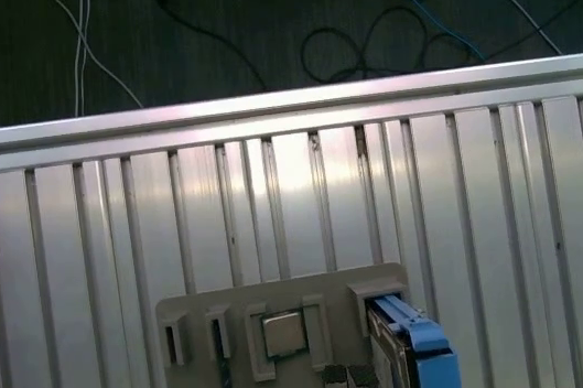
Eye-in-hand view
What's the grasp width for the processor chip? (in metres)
Roughly 0.032 m.
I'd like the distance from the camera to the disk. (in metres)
0.214 m or so.
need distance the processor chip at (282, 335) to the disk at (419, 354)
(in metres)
About 0.159 m.
